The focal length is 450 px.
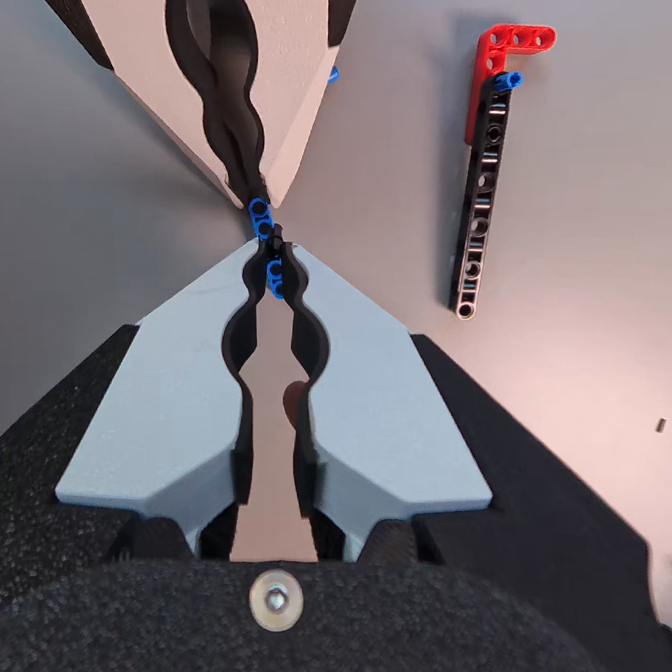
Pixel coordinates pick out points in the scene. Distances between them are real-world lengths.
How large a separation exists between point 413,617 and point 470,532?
16 millimetres

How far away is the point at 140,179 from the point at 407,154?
0.10 metres

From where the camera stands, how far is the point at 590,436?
0.21 metres

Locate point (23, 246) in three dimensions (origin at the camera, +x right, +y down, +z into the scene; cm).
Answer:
(-12.4, -3.6, 16.0)

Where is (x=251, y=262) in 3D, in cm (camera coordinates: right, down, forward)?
(-2.4, -2.1, 11.8)

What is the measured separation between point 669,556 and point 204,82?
0.27 meters

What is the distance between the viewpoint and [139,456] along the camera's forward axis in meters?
0.07

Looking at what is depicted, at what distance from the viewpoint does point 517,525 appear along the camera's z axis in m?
0.07

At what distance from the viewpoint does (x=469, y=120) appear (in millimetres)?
165

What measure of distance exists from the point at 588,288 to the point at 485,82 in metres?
0.09

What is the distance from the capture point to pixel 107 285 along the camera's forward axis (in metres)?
0.17

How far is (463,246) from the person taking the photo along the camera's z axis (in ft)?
0.56

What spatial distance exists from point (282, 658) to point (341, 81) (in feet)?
0.55

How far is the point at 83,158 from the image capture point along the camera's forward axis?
6.07 inches

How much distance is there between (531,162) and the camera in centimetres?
17.5

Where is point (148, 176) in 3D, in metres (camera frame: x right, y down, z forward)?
(-0.073, -0.062, 0.159)

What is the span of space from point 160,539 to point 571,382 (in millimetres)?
185

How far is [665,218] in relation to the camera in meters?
0.19
